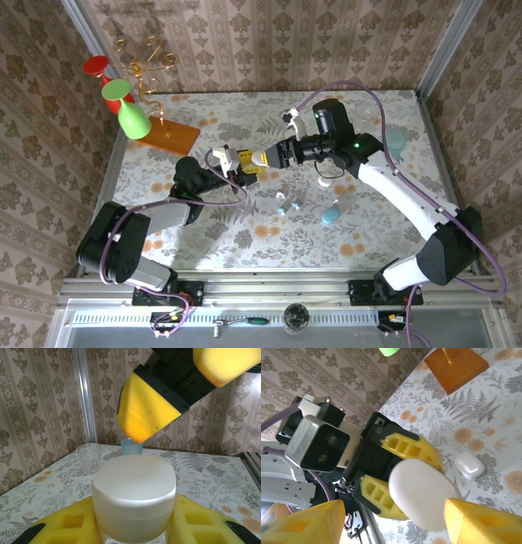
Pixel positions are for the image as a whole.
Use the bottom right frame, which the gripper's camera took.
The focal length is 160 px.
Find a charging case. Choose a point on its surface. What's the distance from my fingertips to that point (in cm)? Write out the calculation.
Where the fingertips would meet: at (394, 506), depth ~ 9.3 cm
Charging case: at (469, 466), depth ~ 32.5 cm
Forward = object depth - fingertip depth = 32.5 - 9.3 = 23.2 cm
Right of the fingertips ~ 15.6 cm
Down from the fingertips ~ 0.7 cm
Total distance = sqrt(forward**2 + right**2 + down**2) = sqrt(23.2**2 + 15.6**2 + 0.7**2) = 28.0 cm
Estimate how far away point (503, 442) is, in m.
0.32
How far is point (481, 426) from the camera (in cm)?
36.3
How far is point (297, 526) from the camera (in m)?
0.07
